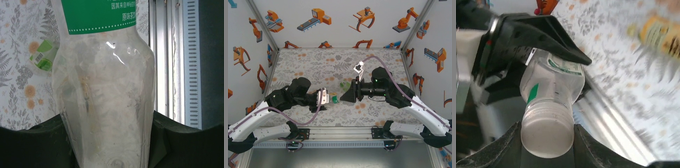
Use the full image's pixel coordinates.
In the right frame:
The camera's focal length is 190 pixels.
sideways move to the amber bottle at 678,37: Right 23.5 cm.
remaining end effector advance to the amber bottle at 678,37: 23.4 cm.
